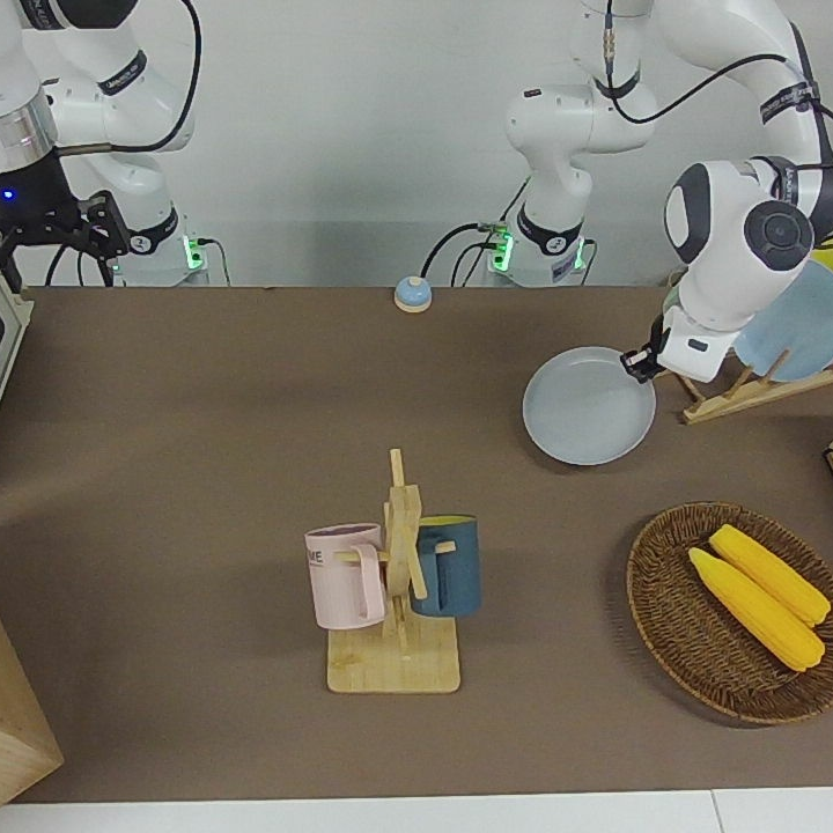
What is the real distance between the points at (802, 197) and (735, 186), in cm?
7.9
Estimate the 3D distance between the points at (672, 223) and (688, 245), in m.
0.045
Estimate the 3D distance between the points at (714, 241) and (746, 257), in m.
0.052
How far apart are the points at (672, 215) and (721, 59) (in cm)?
18.3
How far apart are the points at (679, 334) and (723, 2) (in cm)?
35.3
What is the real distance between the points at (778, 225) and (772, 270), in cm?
4.5
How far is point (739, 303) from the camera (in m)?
0.749
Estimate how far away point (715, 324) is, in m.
0.796
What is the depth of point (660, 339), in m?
0.889
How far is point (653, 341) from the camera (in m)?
0.907
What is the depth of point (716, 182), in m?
0.755
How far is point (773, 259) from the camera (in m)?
0.695
